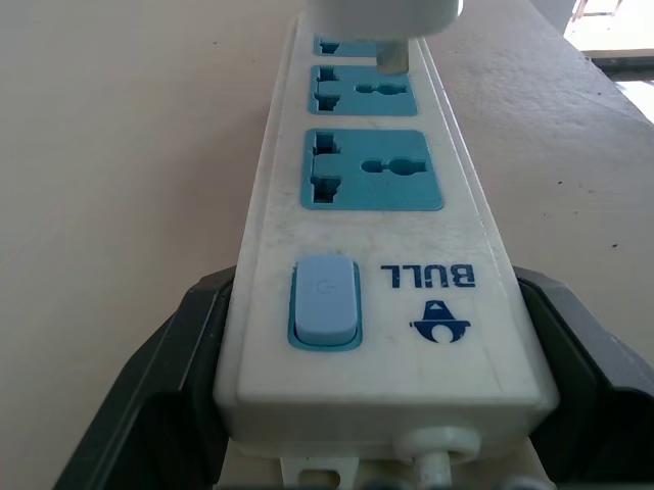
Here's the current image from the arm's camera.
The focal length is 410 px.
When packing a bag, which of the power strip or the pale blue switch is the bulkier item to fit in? The power strip
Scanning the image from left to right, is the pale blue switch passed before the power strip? Yes
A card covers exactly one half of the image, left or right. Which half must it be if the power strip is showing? Left
